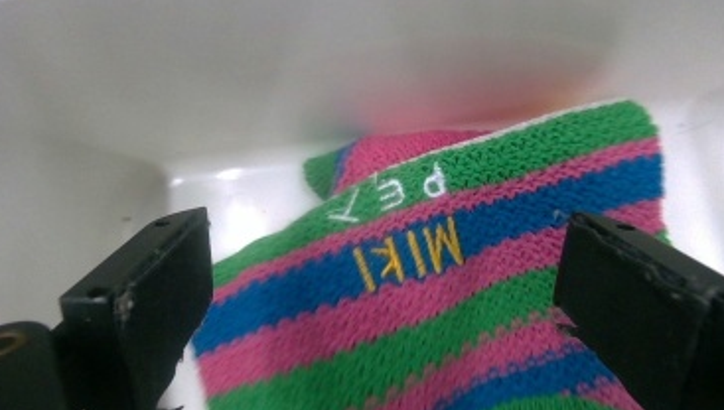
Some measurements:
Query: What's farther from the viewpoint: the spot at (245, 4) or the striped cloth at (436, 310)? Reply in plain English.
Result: Between the spot at (245, 4) and the striped cloth at (436, 310), the object deeper in the scene is the striped cloth at (436, 310).
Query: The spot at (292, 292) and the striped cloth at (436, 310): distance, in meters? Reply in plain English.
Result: The direct distance between the spot at (292, 292) and the striped cloth at (436, 310) works out to 0.043 meters.
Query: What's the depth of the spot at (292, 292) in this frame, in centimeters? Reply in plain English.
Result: The estimated depth of the spot at (292, 292) from the camera is 12.9 centimeters.
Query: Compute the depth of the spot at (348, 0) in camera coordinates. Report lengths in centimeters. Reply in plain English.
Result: In camera coordinates, the spot at (348, 0) has a depth of 10.5 centimeters.
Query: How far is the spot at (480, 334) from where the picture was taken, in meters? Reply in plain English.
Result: The camera is separated from the spot at (480, 334) by 0.135 meters.
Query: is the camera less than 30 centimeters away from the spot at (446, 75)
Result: yes
